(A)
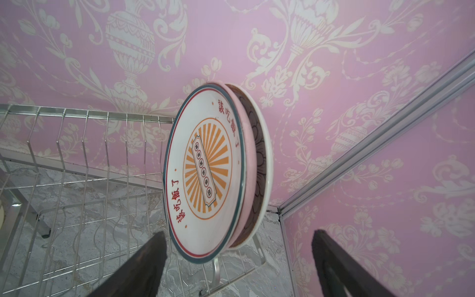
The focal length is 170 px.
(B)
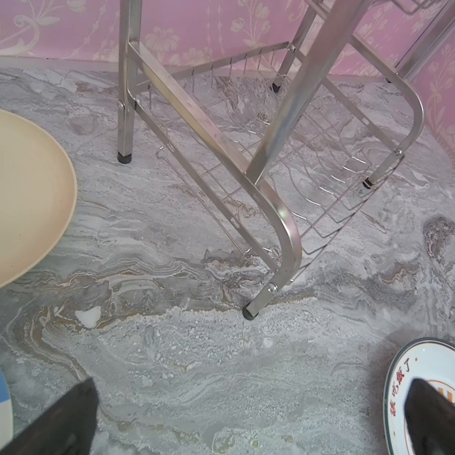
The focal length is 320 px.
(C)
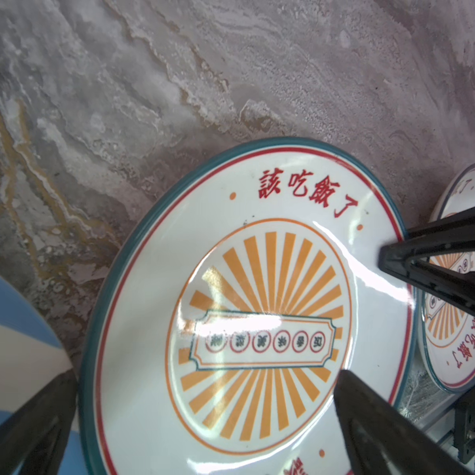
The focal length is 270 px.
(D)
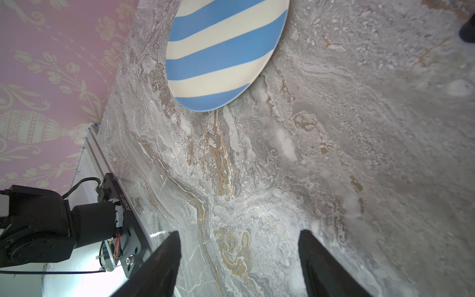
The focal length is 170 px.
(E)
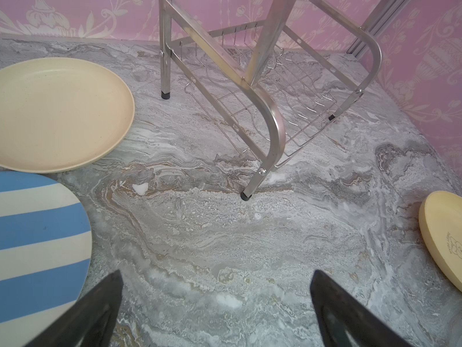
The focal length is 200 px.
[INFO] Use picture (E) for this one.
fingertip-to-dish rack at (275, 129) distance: 0.15 m
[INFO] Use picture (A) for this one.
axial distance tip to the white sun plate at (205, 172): 0.12 m
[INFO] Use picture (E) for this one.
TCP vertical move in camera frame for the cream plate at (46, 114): up
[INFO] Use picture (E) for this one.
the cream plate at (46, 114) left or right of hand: left
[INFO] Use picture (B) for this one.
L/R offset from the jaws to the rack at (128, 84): left 0.11 m
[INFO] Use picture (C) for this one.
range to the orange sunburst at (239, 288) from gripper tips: 0.05 m
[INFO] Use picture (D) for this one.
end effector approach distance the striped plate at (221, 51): 0.18 m
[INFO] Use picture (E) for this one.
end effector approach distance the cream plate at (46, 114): 0.23 m
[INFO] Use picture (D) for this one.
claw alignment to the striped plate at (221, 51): left 0.02 m, up 0.09 m
